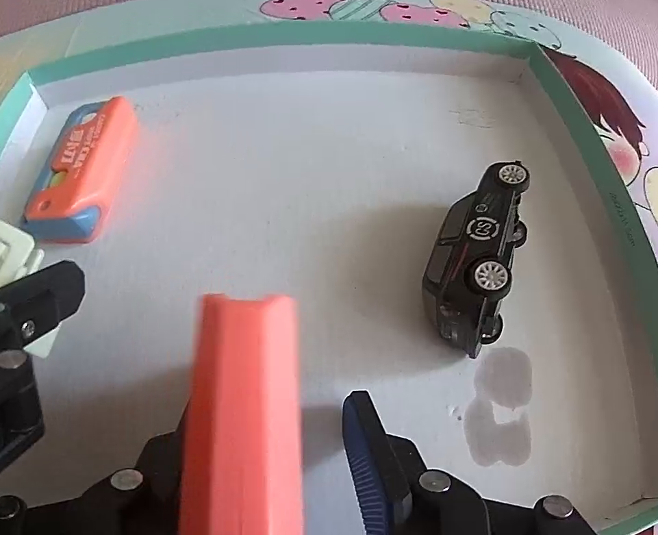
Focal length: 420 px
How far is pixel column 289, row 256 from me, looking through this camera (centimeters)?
15.4 cm
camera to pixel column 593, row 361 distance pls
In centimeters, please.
13.9 cm
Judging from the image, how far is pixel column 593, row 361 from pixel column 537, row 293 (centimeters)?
3.6 cm
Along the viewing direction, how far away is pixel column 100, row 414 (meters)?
0.122 m
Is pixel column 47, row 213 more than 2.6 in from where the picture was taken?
Yep
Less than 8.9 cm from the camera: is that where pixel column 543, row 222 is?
Nope
